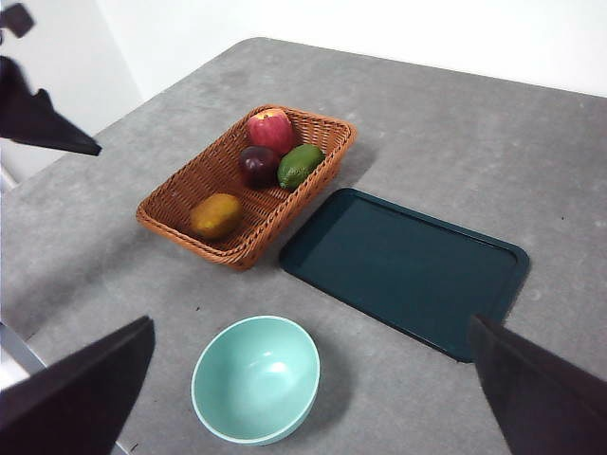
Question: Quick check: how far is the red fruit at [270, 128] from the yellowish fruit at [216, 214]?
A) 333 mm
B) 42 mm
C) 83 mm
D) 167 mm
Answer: D) 167 mm

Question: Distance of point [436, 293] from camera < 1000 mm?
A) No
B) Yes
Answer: B) Yes

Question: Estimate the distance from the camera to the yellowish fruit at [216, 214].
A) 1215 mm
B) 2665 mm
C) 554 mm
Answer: C) 554 mm

